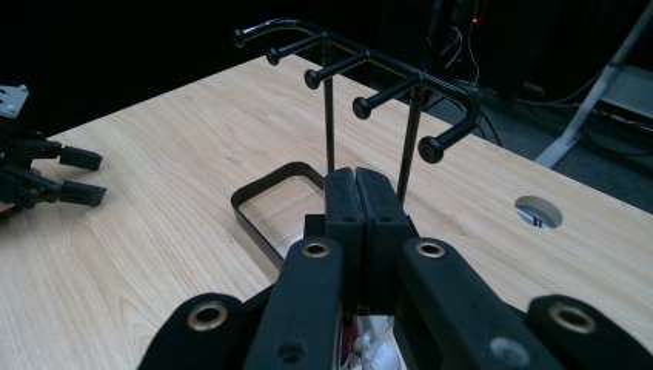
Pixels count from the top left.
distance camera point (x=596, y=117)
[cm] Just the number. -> 165.4
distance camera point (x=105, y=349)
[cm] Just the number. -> 27.1
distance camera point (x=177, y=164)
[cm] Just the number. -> 43.5
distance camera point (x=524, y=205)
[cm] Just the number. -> 40.2
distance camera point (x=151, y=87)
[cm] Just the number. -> 110.4
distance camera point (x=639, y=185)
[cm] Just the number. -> 132.1
